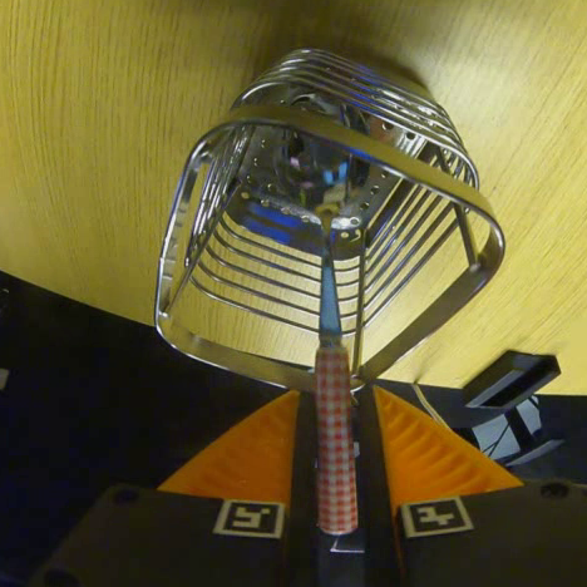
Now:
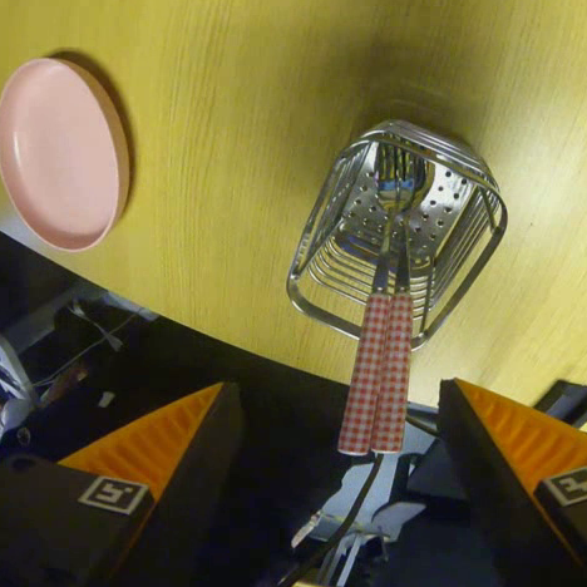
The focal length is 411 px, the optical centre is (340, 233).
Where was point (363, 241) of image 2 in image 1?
[271, 212]
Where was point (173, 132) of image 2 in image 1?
[17, 80]
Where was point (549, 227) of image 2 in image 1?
[519, 192]
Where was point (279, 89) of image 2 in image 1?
[142, 8]
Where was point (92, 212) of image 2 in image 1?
out of view
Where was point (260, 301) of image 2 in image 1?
[151, 277]
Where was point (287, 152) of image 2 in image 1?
[158, 94]
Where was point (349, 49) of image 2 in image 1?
out of view
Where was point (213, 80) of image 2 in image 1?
[59, 6]
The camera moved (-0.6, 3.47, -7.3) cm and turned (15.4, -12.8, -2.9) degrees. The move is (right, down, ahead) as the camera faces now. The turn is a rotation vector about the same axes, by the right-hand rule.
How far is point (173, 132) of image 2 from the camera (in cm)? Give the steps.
Same point in image 1: (17, 80)
Lens distortion: too large to triangulate
Depth by eye ≈ 29.3 cm
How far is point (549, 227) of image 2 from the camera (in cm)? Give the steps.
Same point in image 1: (519, 192)
Lens distortion: too large to triangulate
Depth by eye ≈ 23.4 cm
